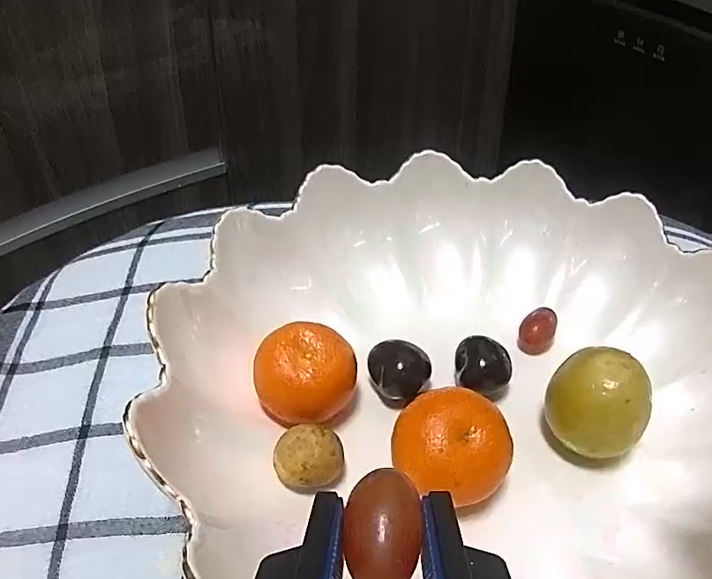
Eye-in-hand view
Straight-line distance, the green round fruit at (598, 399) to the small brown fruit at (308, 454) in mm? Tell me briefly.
~118 mm

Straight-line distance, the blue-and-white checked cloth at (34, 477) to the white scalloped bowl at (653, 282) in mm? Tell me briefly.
~332 mm

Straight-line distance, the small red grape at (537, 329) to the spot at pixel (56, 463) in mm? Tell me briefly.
~248 mm

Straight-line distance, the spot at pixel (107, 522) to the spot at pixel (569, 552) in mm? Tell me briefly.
~193 mm

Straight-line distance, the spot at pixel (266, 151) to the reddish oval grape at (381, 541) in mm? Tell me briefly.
~604 mm

